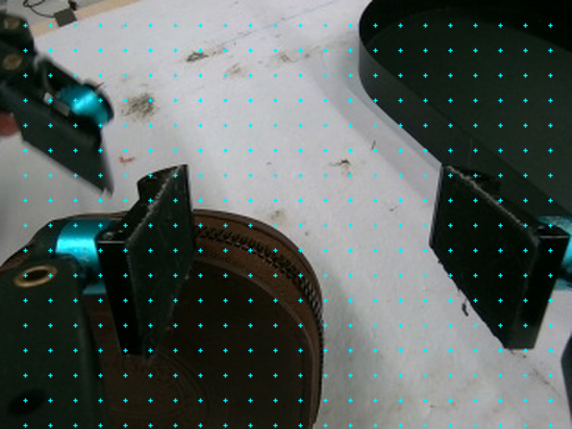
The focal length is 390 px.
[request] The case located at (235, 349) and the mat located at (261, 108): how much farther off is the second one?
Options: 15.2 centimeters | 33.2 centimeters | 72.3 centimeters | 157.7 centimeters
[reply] 15.2 centimeters
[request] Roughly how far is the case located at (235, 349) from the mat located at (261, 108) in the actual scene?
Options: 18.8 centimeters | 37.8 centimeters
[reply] 18.8 centimeters
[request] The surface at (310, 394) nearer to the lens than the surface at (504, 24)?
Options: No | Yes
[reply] Yes
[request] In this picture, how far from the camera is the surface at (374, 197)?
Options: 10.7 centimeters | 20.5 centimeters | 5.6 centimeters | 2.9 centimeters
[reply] 20.5 centimeters
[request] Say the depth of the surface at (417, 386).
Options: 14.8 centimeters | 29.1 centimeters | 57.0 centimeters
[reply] 14.8 centimeters
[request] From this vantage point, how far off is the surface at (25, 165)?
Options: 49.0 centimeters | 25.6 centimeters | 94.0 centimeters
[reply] 25.6 centimeters
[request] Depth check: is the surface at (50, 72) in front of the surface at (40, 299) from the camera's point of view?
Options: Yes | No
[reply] No
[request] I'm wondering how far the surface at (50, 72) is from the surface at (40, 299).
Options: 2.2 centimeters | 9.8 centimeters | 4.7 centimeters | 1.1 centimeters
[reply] 9.8 centimeters
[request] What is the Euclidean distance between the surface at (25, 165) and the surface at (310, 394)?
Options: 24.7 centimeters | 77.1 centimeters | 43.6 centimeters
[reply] 24.7 centimeters
